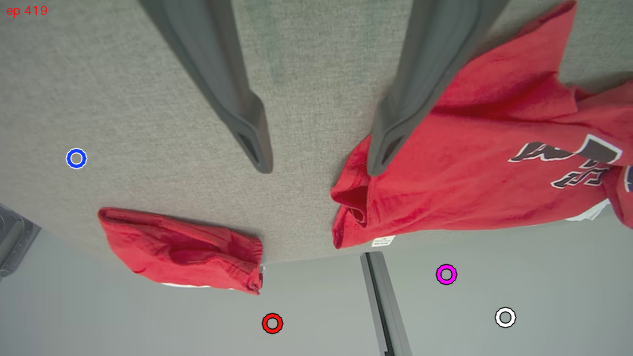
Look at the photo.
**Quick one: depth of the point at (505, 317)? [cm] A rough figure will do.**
54

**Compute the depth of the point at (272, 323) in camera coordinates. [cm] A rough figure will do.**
55

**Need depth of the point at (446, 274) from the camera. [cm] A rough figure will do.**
60

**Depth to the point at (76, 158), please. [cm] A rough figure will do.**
17

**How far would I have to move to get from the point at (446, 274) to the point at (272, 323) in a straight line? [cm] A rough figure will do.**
44

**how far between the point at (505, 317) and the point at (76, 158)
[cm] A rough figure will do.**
78

